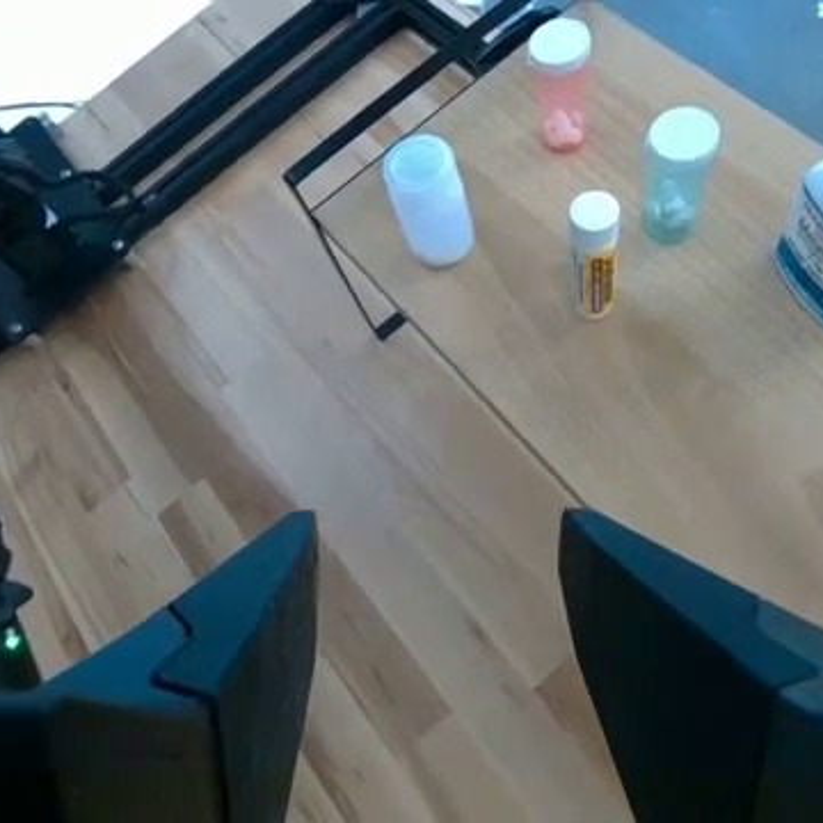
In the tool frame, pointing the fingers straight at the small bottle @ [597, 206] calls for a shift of 7.0 cm to the right and 3.0 cm up.
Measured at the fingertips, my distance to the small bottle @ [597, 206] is 20.6 cm.
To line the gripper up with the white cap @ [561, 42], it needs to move 6.8 cm to the right.
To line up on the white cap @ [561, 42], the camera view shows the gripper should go up.
